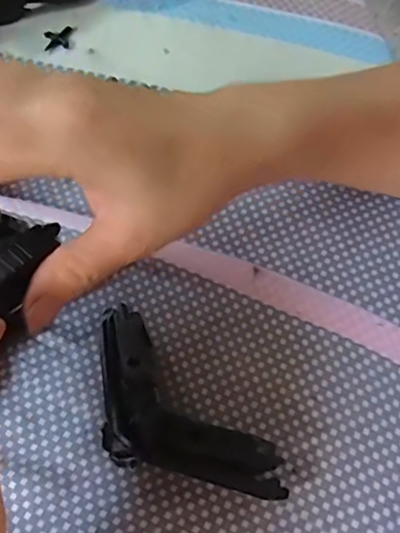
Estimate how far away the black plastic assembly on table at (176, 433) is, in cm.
25.1
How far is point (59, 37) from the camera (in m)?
0.368
